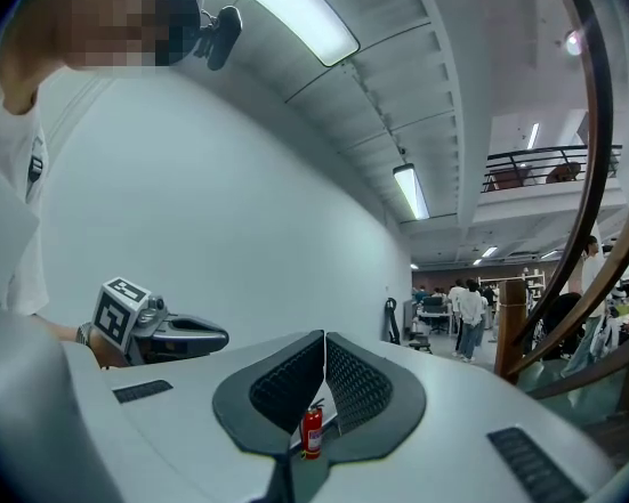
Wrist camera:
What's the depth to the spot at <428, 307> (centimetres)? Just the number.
466
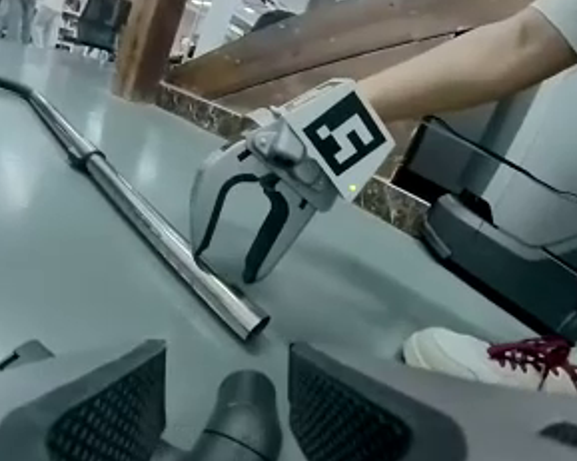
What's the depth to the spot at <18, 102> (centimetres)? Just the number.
52
